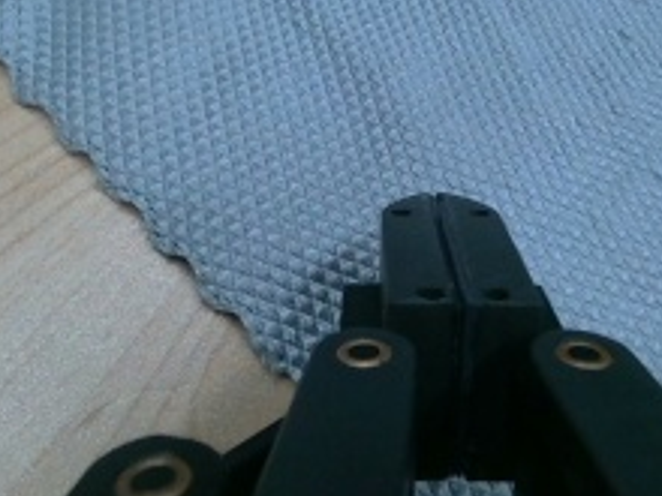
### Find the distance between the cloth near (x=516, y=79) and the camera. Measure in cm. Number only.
13.9

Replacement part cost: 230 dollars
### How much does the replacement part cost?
230 dollars

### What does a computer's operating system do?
It manages the computer's hardware and lets other programs run.

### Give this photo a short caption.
Gripper above a textured cloth

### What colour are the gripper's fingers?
The gripper's fingers are black.

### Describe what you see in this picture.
A closed gripper is positioned over a textured fabric with a wavy edge, spread on a wooden surface.

